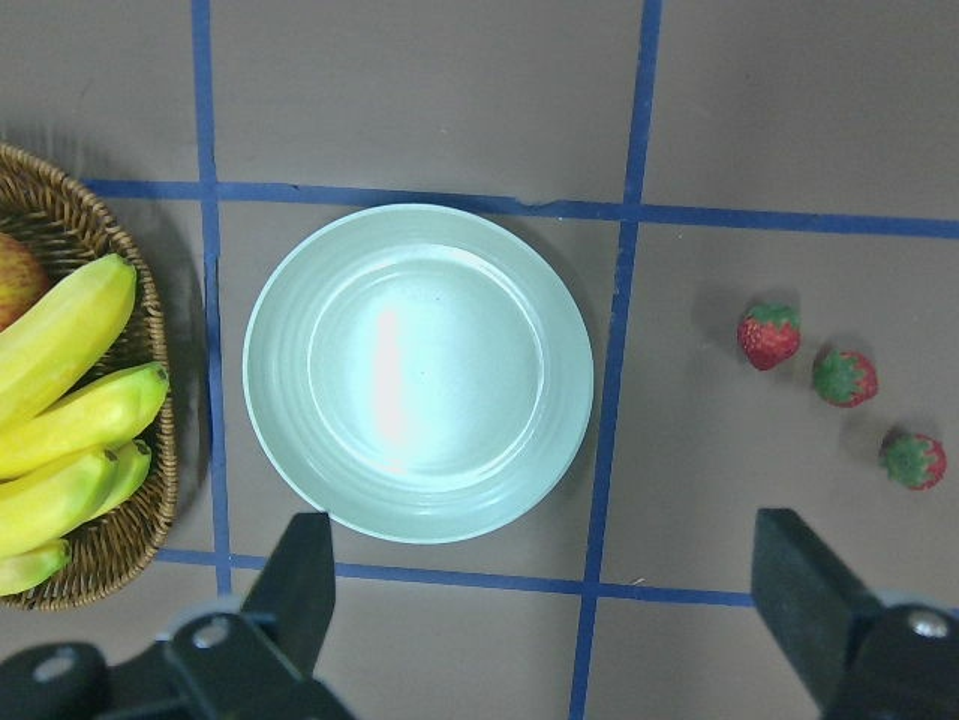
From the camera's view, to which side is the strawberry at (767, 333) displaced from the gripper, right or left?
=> right
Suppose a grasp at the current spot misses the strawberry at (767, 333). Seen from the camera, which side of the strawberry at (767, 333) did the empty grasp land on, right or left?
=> left
